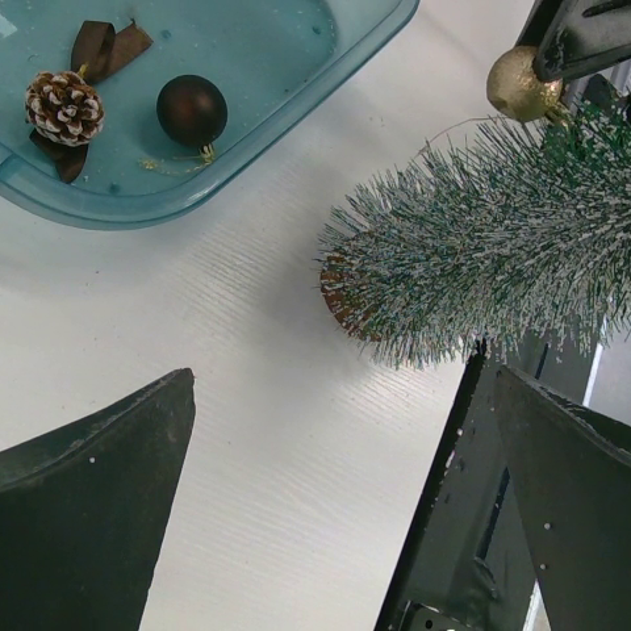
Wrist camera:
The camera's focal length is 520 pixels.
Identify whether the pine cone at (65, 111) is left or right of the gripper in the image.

Hmm, left.

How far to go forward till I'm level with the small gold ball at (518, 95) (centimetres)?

17.2 centimetres from the fingertips.

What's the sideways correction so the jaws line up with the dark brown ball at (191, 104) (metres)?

I'd say 0.103 metres to the left.

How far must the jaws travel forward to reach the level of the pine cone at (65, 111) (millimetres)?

That'd be 213 millimetres.

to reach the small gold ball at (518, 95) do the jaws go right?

yes

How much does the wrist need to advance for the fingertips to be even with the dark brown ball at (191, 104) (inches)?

About 9.7 inches along the axis.

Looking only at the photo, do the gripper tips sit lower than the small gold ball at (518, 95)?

Yes.

